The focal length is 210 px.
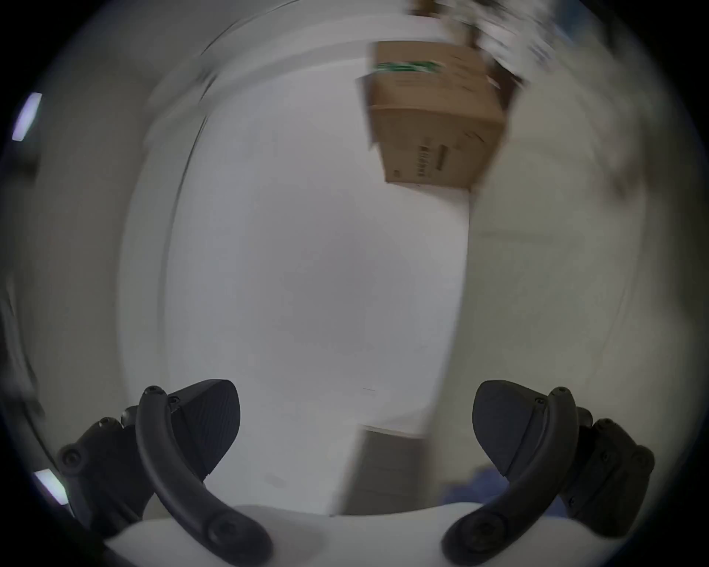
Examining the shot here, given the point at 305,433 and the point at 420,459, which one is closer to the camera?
the point at 420,459

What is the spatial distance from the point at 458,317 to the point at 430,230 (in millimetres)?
504

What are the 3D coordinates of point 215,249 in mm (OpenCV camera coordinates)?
(-1118, -280, 1441)

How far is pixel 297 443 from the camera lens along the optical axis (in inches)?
50.02

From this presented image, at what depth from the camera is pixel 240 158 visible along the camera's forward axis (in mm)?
1401

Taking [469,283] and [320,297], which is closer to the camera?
[469,283]

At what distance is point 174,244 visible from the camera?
5.272ft

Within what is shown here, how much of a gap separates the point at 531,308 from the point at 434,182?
2.755 ft

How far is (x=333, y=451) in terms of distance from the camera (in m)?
1.208

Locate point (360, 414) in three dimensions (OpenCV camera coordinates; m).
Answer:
(0.036, 0.827, 1.175)

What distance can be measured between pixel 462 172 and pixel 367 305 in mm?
859

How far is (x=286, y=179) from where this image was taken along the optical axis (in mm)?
1296

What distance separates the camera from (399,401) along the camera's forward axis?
44.44 inches

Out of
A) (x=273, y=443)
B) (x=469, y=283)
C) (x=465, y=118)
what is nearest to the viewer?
(x=465, y=118)

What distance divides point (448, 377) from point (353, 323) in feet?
1.983

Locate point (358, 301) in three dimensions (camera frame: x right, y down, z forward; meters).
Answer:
(0.020, 0.096, 1.192)

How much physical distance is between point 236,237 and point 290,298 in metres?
0.656

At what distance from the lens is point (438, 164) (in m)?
0.798

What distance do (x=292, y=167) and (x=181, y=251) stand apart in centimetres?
136.4

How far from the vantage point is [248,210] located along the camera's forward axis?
136.6 cm

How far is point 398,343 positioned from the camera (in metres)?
1.139

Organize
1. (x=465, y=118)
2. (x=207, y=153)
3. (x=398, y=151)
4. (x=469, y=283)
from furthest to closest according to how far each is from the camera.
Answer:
1. (x=207, y=153)
2. (x=469, y=283)
3. (x=398, y=151)
4. (x=465, y=118)

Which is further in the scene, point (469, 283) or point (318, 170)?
point (318, 170)
